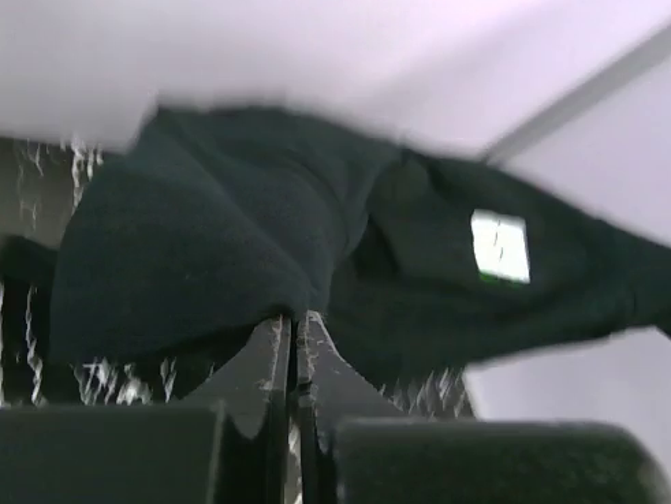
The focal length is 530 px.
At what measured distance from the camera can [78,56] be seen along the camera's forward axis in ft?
1.696

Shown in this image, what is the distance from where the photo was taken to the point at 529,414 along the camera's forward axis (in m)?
0.908

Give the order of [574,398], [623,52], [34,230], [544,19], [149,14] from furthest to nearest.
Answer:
1. [574,398]
2. [623,52]
3. [544,19]
4. [34,230]
5. [149,14]

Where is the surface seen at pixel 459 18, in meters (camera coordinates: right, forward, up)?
(0.144, 0.625, 0.271)

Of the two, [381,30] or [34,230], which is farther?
[381,30]

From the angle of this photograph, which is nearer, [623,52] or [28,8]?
[28,8]

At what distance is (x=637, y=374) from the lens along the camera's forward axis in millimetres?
793

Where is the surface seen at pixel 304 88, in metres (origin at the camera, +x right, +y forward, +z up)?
(-0.040, 0.666, 0.206)

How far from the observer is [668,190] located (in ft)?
2.535

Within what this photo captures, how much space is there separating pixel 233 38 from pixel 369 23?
6.04 inches

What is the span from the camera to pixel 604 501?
37 mm

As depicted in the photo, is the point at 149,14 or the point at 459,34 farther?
the point at 459,34

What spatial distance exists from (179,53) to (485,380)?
0.742m

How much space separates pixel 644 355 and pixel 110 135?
79.5 centimetres

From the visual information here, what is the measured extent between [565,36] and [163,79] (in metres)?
0.519

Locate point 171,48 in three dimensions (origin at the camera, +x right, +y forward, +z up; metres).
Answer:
(-0.171, 0.542, 0.212)

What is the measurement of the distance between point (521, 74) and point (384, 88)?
0.690ft

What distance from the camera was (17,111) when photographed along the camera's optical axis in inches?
22.16

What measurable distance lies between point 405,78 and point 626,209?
39.2cm

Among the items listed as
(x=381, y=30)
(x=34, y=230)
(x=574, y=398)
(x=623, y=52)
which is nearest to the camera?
(x=34, y=230)

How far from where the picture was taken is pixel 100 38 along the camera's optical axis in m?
0.505

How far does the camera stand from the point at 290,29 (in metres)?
0.565

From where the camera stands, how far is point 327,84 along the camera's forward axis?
67.1 cm
